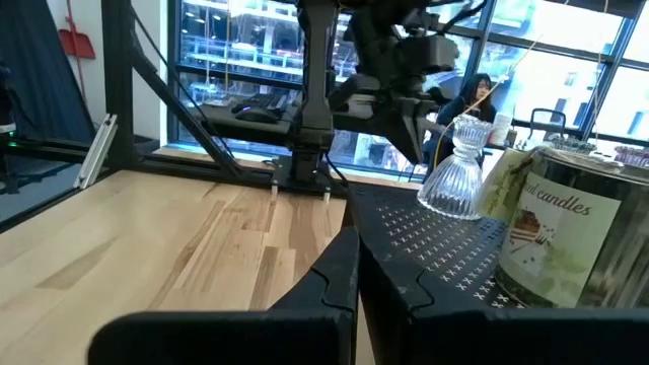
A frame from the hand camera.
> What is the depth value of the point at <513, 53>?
About 326.4 cm.
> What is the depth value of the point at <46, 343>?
About 27.8 cm.
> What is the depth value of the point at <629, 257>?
About 17.7 cm.
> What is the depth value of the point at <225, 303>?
About 35.7 cm.
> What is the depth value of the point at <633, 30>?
About 316.4 cm.
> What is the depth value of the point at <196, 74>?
About 319.9 cm.
